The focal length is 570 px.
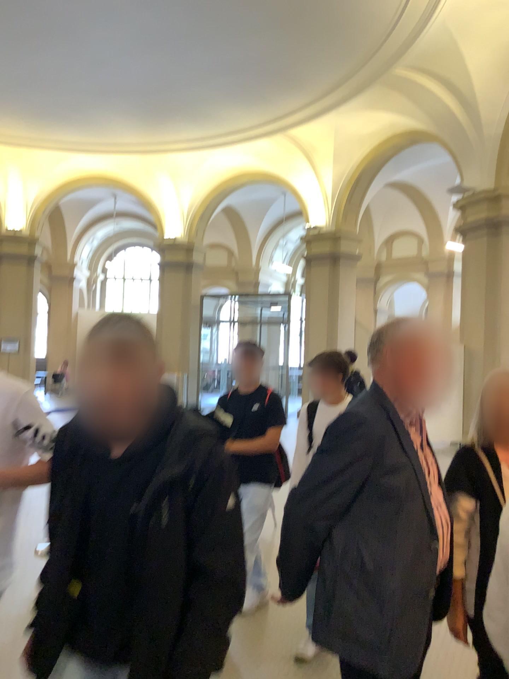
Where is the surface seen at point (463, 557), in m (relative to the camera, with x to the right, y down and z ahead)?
(0.74, 0.78, 2.02)

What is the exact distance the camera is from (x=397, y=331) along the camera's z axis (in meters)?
1.71

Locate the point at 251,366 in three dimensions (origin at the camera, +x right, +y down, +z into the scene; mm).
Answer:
(-23, 177, 3512)

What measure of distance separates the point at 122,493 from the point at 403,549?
789 mm

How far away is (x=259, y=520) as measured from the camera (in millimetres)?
3529

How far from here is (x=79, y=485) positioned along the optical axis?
1368 millimetres

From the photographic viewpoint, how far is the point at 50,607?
4.30 feet

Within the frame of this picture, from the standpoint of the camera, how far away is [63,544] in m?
1.36

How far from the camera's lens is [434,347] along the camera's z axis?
1725mm

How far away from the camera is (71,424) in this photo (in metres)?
1.44

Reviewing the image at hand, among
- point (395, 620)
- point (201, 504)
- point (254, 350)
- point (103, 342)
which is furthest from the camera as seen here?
point (254, 350)

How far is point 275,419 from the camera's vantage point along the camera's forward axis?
348cm

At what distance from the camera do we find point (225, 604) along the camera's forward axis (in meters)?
1.31

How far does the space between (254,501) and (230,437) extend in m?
0.42

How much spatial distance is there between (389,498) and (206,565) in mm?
559

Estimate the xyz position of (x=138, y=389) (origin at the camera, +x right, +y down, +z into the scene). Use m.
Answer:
(-0.27, 0.12, 1.28)

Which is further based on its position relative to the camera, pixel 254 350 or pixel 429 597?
pixel 254 350

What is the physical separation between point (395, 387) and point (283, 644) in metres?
2.21

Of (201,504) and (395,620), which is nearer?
(201,504)

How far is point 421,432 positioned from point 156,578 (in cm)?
88

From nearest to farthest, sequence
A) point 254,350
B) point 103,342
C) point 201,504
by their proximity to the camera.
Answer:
point 103,342
point 201,504
point 254,350

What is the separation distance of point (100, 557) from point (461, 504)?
131cm
